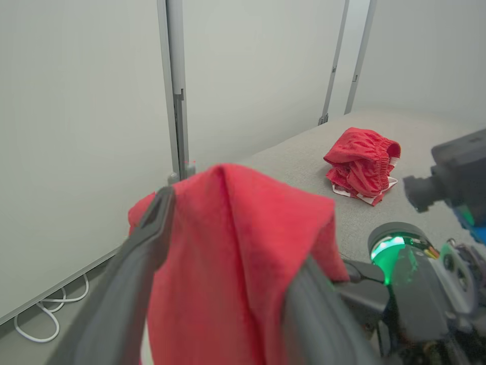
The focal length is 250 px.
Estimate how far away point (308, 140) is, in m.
0.734
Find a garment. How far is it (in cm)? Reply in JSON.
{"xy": [362, 156], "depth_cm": 43.1}
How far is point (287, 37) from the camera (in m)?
0.975
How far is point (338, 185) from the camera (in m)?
0.499
